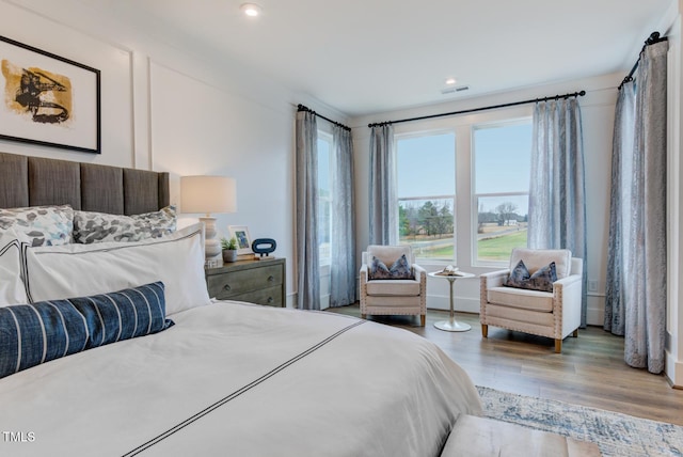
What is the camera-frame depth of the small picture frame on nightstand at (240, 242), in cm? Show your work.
Edge pixels: (236, 225), (245, 254)
True size across the line of sight: about 29.0 cm
Apparent size = sqrt((245 - 236)^2 + (254 - 225)^2) = 30 px
Focal length: about 370 px
Distance = focal length * true size / apparent size = 370 * 29.0 / 30 = 357.7 cm
